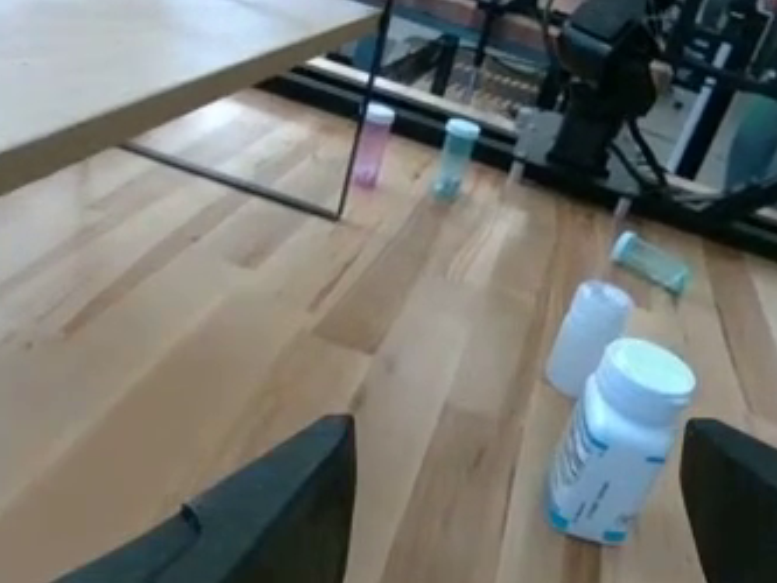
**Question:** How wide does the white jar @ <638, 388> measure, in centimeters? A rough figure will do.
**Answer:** 4 cm.

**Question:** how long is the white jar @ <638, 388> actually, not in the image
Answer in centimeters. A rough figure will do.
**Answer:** 9 cm.

